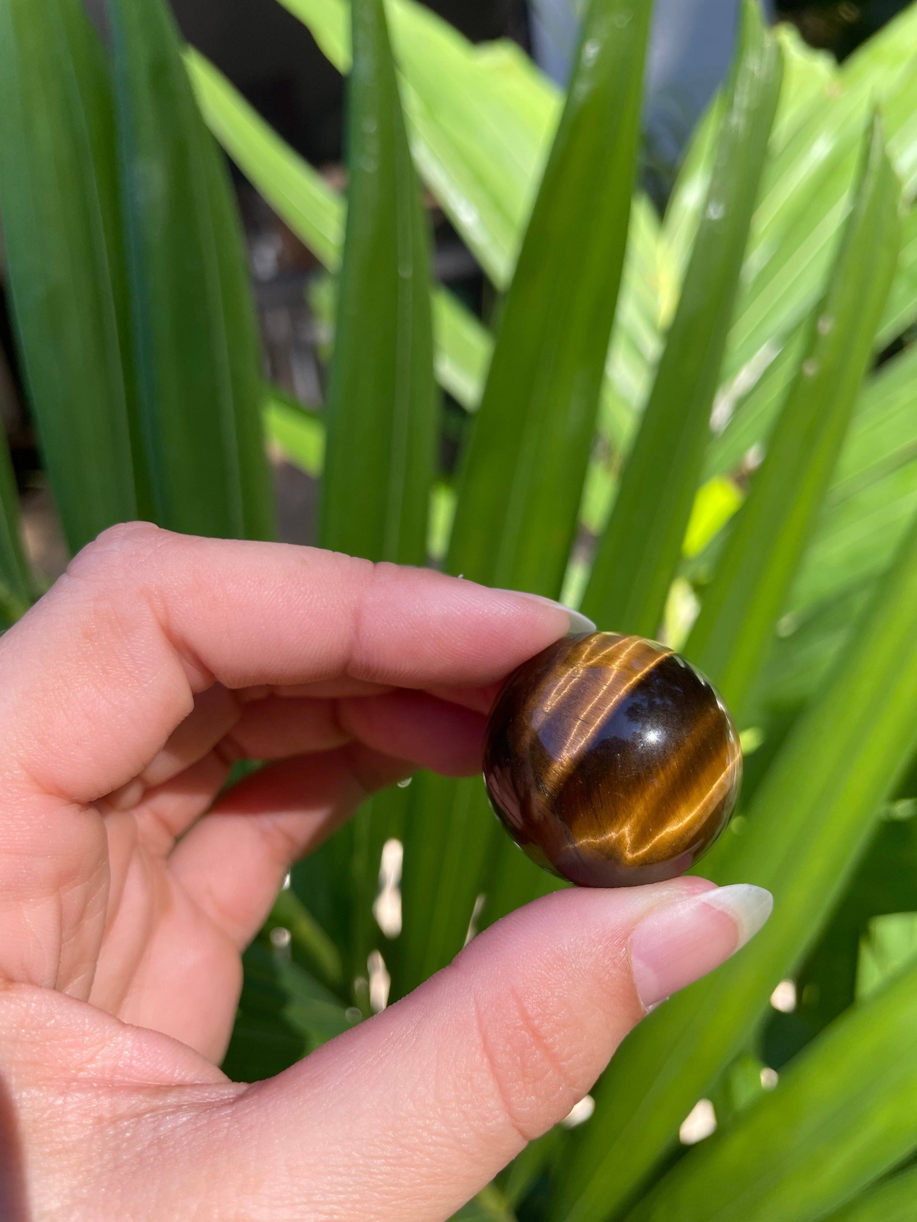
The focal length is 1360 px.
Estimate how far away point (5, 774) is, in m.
0.223
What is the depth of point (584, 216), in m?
0.283
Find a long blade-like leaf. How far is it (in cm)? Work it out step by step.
Location: (802, 444)
Edges: (719, 688), (881, 126)
Apparent size = √((881 − 719)² + (688 − 126)²) = 585 px
Physical size ≈ 11.9 cm
Depth = focal length × physical size / apparent size = 1360 × 11.9 / 585 = 27.7 cm
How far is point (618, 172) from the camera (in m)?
0.280
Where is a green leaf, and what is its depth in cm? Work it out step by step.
Location: (686, 361)
Edges: (623, 629), (754, 9)
Apparent size = √((754 − 623)² + (629 − 9)²) = 634 px
Physical size ≈ 13.1 cm
Depth = focal length × physical size / apparent size = 1360 × 13.1 / 634 = 28.1 cm
